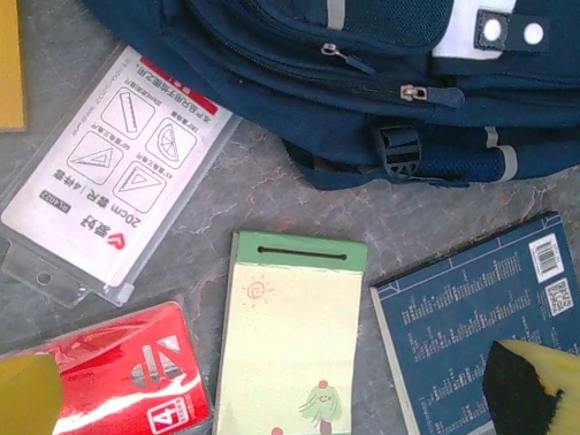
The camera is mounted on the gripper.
**Is the spot at (69,23) nearer to the camera than the spot at (449,314), or the other way round?
a: the spot at (69,23)
b: the spot at (449,314)**
a

**Depth of the spot at (452,135) from the viewer?
a: 0.317 m
b: 0.172 m
c: 0.093 m**
a

**how far between the spot at (69,23) and the spot at (398,226)
a: 0.479 m
b: 0.256 m
c: 1.687 m
d: 0.899 m**
b

**Which object lies further away from the lens, the spot at (292,346) or the spot at (480,302)?
a: the spot at (480,302)
b: the spot at (292,346)**
a

**Determine the distance from the spot at (493,29) to the spot at (449,314).
a: 0.812 m
b: 0.203 m
c: 0.406 m
d: 1.624 m**
b

**What distance is the spot at (493,29) from the camera at?
a: 0.535 m
b: 0.305 m**
b

**At what distance from the camera does the spot at (398,226) appear?
a: 0.198 m
b: 0.339 m**
b

